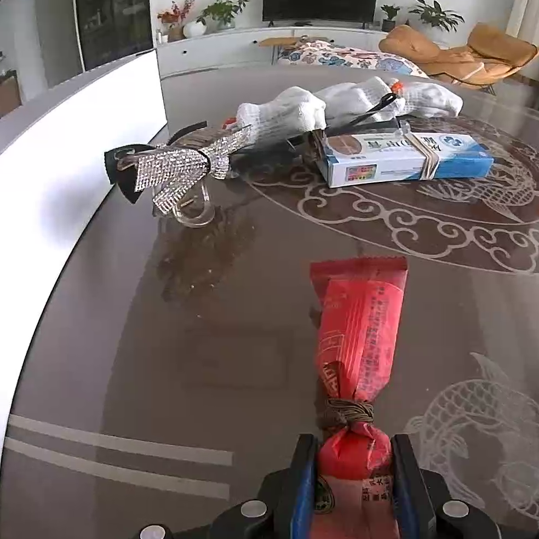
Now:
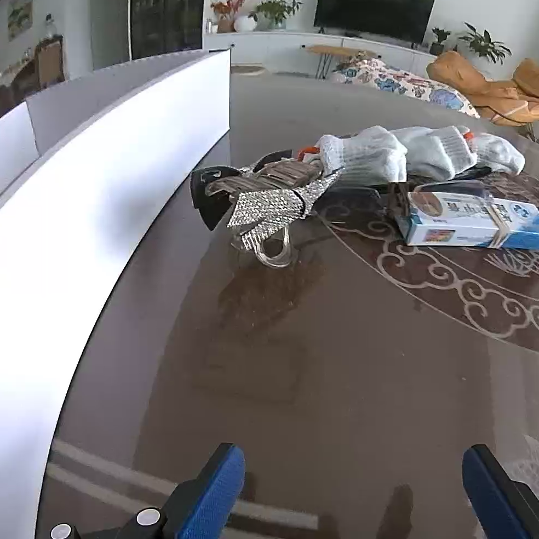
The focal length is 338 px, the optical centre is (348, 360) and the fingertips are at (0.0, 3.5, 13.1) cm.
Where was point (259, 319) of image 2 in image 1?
[197, 281]
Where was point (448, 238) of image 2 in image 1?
[372, 174]
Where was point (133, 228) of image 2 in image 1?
[73, 220]
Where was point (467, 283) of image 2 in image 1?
[395, 212]
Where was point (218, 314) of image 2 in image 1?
[161, 285]
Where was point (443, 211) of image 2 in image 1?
[362, 149]
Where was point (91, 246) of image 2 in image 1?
[34, 242]
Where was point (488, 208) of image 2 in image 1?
[413, 141]
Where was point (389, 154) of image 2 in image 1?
[301, 107]
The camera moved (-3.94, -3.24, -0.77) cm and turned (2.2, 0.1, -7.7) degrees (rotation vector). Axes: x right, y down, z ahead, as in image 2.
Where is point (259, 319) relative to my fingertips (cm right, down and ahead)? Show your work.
In image 1: (197, 281)
Lens distortion: too large to triangulate
Estimated depth ≈ 18.2 cm
Right of the camera = (x - centre x) · depth / focal length = (259 - 348) · 18.2 / 338 = -4.8 cm
Down from the camera = (y - centre y) · depth / focal length = (319 - 360) · 18.2 / 338 = -2.2 cm
From the fingertips = (right, down, depth) - fingertips = (-4.8, -2.2, 18.2) - (0.0, 3.5, 13.1) = (-4.8, -5.7, 5.1) cm
Is that point where the fingertips would close? no
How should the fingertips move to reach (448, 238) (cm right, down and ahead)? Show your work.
In image 1: (372, 174)
Lens distortion: large, but it mostly cancels out here
With the camera's turn undone = (372, 174) rotated by (-2.2, -0.1, 7.7) degrees = (394, 195)
Shift in x = 394 - 448 = -54 px
Pixels from centre = 394 - 348 = 46 px
Depth = (focal length · move right - pixels from centre · move ahead) / shift = (338 · (-3.94) - 46 · (-0.77)) / (-54) = (-1331.72 - (-35.42)) / (-54) = -1296.3 / (-54) = 24.0 cm
Right of the camera ≈ 7.7 cm
Down from the camera ≈ -9.3 cm
From the fingertips = (right, down, depth) - fingertips = (7.7, -9.3, 24.0) - (0.0, 3.5, 13.1) = (7.7, -12.8, 10.9) cm
Is that point where the fingertips would close? no
